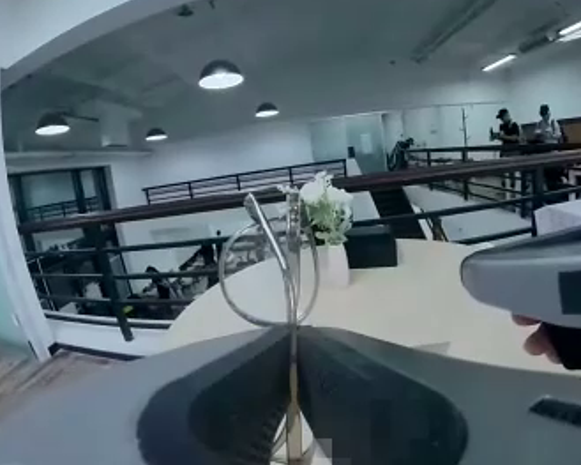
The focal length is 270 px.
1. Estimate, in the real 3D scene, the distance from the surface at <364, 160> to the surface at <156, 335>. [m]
About 6.03 metres.
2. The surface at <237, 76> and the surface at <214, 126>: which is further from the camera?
The surface at <214, 126> is the farther one.
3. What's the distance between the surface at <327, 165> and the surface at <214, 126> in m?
My estimate is 2.85 metres.
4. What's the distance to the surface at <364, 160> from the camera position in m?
It's about 6.39 metres away.
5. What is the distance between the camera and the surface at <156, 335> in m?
I'd say 1.64 metres.
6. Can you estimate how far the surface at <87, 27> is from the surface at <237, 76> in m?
Around 1.62 metres, point to point.
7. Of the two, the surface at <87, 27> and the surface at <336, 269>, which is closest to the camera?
The surface at <336, 269> is the nearer one.
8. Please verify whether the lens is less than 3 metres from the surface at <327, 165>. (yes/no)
no
